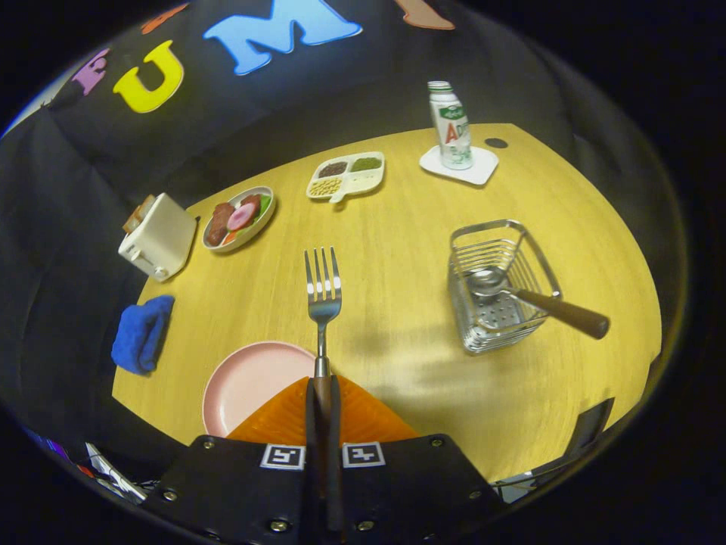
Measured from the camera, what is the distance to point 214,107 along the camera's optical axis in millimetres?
456

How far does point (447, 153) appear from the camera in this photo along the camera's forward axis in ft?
1.224

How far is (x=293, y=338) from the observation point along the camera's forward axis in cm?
29.8

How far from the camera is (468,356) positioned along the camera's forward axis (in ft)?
0.744

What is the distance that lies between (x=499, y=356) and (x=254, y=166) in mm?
815

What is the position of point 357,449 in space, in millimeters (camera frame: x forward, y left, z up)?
(62, -1, -67)

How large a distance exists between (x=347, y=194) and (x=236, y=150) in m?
0.458

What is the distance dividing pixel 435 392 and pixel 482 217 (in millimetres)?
268

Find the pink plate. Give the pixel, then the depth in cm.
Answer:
(246, 382), 26.2 cm

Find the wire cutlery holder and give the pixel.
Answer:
[495,321]

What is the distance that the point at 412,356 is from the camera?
0.245m

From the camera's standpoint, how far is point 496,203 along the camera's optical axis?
0.329m

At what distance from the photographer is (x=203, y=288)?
0.425 metres

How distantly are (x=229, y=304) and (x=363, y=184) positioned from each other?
1.147 ft

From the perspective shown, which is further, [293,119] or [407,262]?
[293,119]

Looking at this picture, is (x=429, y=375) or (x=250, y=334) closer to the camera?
(x=429, y=375)

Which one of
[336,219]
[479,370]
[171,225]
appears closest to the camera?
[479,370]

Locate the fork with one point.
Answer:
(323, 300)

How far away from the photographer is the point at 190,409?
260mm

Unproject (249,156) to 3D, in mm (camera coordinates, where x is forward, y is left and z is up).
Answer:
(630, 331, 419)

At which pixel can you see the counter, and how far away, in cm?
[409,250], 33.4 cm
